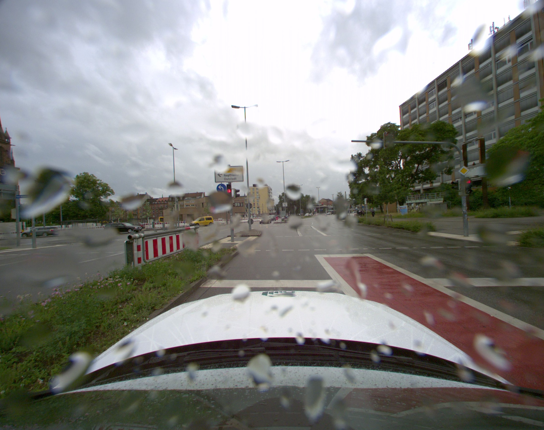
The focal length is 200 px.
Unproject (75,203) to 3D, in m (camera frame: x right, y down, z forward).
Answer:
(-69.20, -3.39, 70.39)

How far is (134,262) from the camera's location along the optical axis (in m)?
5.05

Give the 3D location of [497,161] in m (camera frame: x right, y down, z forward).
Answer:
(13.52, -3.14, 12.44)

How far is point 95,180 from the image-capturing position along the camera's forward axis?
7480cm

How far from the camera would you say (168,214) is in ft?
176

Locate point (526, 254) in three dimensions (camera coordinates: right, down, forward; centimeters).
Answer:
(824, 131, 670)

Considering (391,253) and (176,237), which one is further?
(391,253)

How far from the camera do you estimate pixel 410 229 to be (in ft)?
52.2

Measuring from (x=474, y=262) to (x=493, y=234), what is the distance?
7.94m

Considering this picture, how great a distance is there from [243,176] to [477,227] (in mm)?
16634

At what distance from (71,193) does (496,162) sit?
108547 mm

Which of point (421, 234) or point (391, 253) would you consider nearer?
point (391, 253)

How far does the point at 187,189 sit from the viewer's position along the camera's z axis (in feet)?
37.9

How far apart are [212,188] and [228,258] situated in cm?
630

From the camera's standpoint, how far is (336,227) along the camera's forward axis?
22307mm

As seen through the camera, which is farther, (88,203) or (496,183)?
(88,203)

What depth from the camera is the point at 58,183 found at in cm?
7097

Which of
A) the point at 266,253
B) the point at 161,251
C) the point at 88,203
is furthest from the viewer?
the point at 88,203

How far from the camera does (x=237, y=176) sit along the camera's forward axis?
40.1 feet

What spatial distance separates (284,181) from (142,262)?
3695 cm

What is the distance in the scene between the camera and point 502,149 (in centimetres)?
1243

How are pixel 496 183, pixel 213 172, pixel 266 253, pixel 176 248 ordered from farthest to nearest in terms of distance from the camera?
pixel 496 183, pixel 213 172, pixel 266 253, pixel 176 248

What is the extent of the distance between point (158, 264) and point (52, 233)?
39917 millimetres
